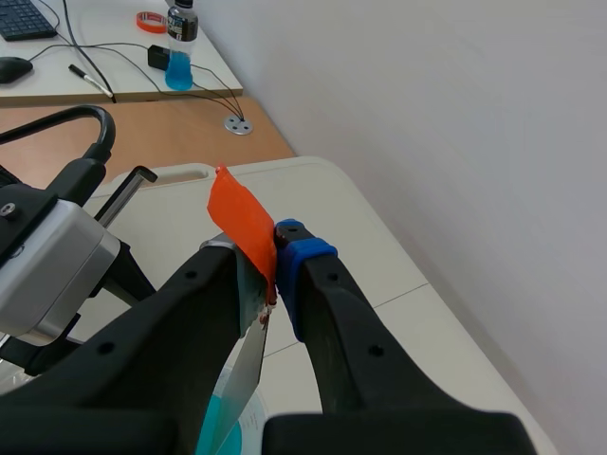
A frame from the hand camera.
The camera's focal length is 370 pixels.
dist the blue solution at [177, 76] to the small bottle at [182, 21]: 14.8 centimeters.
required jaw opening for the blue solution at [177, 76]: 6.1 centimeters.
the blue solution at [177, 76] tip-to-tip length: 9.0 centimeters.
